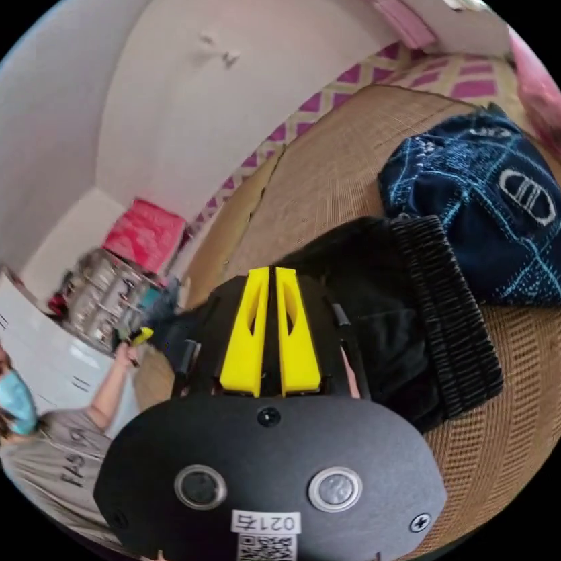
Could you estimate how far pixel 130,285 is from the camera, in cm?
About 223.4 cm
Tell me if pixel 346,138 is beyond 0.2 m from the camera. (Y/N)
Y
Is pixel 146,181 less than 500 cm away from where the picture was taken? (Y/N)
Y
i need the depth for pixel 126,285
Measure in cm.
About 220.8 cm
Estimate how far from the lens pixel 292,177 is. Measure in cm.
About 75.7 cm
